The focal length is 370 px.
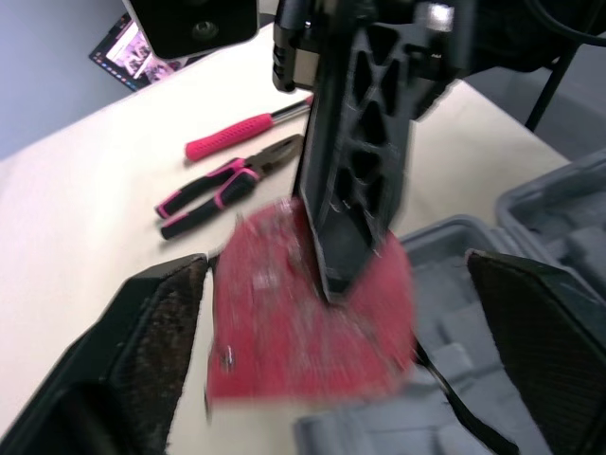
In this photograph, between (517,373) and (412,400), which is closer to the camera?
(517,373)

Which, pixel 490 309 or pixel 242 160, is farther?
pixel 242 160

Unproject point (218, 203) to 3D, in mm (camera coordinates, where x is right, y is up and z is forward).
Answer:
(-76, 23, 327)

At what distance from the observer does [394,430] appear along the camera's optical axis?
17.4 centimetres

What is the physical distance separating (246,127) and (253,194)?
88 millimetres

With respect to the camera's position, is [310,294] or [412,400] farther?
[412,400]

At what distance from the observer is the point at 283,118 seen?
1.272 ft

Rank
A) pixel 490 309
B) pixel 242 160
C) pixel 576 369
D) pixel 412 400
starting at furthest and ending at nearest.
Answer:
pixel 242 160
pixel 412 400
pixel 490 309
pixel 576 369

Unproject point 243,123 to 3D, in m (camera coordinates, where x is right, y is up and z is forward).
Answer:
(-0.063, 0.108, 0.383)

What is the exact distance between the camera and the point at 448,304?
0.667 feet

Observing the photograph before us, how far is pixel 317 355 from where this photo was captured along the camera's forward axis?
0.094 m

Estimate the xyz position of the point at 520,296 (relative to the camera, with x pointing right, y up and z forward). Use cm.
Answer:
(4.5, -1.4, 7.8)

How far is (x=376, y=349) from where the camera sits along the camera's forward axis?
0.096 m

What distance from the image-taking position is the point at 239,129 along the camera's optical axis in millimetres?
381

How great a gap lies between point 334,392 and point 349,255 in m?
0.034

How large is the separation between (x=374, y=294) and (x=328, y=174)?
1.32 inches

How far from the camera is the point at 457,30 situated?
103mm

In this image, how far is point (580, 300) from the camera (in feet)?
0.217

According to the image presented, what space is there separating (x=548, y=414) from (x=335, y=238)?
0.056 metres

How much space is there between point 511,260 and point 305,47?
0.083 m

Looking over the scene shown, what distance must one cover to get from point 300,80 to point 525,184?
0.551 feet

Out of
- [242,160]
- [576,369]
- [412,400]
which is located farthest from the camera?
[242,160]

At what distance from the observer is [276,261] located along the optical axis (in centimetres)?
9.8
